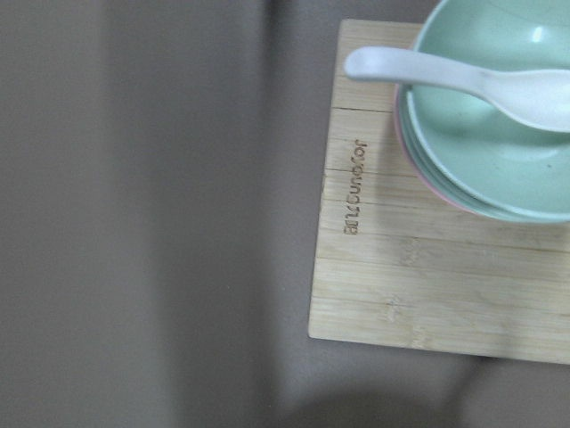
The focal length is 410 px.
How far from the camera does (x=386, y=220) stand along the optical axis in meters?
0.306

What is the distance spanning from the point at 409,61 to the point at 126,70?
226mm

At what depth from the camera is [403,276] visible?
31.0 cm

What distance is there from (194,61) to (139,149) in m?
0.081

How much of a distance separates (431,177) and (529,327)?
17.0 cm

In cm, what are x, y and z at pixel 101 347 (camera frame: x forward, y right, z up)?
(34.7, -15.5, -11.4)

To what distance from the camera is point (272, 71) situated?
31.7cm

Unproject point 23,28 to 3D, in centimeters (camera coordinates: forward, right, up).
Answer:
(32.5, -20.8, 14.6)

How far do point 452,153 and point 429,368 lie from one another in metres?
0.188

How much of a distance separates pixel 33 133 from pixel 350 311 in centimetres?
29.1

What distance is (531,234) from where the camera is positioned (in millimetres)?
302

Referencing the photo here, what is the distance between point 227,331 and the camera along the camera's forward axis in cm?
33.9

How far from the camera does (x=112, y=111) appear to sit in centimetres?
32.7

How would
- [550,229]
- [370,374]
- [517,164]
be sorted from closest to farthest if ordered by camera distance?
[517,164]
[550,229]
[370,374]

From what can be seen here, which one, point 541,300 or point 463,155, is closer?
point 463,155

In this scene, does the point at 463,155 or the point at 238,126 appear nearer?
the point at 463,155

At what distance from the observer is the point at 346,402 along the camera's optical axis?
0.339 meters

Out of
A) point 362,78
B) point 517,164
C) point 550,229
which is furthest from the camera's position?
point 550,229

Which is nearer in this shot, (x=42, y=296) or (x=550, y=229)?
(x=550, y=229)

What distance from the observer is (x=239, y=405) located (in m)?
0.345

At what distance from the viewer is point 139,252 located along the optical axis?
33.8 cm

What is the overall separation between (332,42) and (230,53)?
7.9 centimetres

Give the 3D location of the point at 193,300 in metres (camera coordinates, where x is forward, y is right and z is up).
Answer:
(0.339, -0.076, -0.073)
